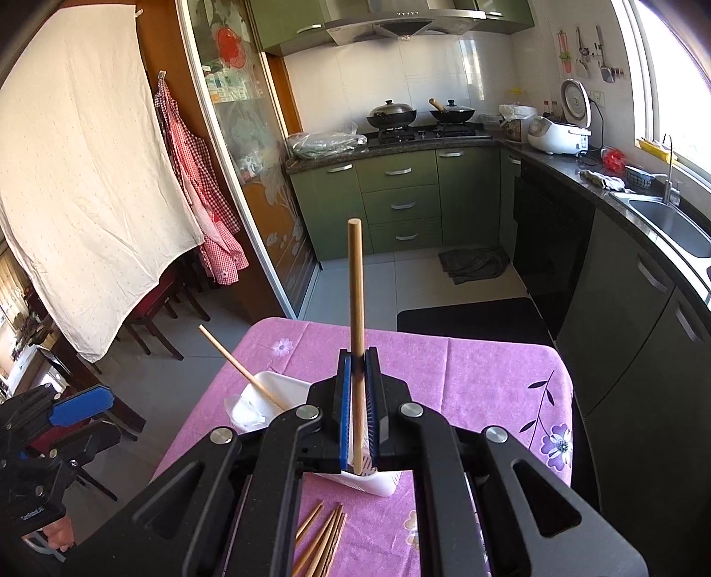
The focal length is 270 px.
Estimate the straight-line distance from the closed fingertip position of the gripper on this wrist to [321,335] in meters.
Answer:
0.370

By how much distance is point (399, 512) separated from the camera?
0.237 m

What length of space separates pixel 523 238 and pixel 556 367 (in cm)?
114.9

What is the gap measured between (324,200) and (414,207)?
0.555 m

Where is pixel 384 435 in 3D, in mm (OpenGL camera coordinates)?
(9, -42, -72)

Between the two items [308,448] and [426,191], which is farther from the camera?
[426,191]

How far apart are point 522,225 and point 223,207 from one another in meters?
1.460

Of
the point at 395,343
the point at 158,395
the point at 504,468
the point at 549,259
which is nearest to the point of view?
the point at 504,468

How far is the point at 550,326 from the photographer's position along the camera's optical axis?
3.423 ft

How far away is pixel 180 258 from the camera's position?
1.785 meters

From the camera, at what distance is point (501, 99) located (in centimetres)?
144.7

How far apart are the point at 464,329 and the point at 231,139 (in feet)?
4.771

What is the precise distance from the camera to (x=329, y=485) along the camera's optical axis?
281mm

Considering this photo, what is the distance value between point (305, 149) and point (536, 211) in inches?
51.67

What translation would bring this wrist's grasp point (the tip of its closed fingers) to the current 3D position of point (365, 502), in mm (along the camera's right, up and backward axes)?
(14, -213, -126)

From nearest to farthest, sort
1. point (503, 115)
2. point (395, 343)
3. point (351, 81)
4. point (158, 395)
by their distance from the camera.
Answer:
point (395, 343) < point (503, 115) < point (158, 395) < point (351, 81)

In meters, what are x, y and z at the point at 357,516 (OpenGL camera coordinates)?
(0.005, -0.264, -0.242)

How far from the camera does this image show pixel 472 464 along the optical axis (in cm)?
6.4

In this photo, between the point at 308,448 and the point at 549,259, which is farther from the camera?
the point at 549,259

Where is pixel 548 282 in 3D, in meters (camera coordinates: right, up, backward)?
(0.895, 0.047, -1.026)

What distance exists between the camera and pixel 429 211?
1.600 meters

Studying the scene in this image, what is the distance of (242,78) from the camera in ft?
3.379

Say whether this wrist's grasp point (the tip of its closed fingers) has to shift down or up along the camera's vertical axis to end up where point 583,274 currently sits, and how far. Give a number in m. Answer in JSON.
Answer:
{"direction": "up", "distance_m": 0.103}

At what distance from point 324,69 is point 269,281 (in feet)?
5.189

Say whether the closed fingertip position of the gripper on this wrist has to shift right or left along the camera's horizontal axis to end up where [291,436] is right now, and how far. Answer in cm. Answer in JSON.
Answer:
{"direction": "left", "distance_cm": 1.8}

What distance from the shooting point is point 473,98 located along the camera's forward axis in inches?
58.77

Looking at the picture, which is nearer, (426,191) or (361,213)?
(426,191)
